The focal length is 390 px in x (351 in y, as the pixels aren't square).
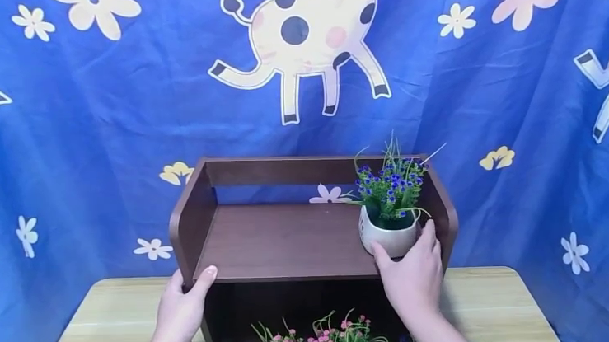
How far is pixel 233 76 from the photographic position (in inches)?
23.57

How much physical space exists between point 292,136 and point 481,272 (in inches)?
25.24

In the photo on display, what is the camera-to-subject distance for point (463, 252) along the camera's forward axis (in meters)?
0.903

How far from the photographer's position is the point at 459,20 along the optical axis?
560 millimetres

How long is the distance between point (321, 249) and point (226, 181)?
0.220 m

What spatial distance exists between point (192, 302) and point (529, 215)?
0.706m

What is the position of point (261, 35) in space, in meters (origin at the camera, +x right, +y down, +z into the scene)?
(-0.060, -0.215, 0.564)

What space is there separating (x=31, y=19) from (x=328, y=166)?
0.492 meters

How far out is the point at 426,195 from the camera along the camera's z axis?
0.634 metres

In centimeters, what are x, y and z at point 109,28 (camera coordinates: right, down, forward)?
(-26.3, -21.4, 55.0)

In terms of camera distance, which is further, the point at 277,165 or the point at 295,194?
the point at 295,194

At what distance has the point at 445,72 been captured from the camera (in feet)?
2.014

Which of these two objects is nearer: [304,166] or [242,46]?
[242,46]

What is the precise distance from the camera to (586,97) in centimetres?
63.1

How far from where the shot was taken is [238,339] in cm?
77.2

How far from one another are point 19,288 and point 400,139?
68.6 centimetres

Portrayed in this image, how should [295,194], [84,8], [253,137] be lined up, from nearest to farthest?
1. [84,8]
2. [253,137]
3. [295,194]

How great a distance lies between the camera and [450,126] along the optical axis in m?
0.692

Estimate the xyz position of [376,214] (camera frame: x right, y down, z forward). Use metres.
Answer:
(0.114, 0.076, 0.609)

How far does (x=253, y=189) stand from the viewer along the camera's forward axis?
29.42 inches

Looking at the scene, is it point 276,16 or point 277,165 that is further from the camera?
point 277,165

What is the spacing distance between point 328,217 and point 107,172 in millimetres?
405

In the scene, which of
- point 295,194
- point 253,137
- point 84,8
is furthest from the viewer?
point 295,194
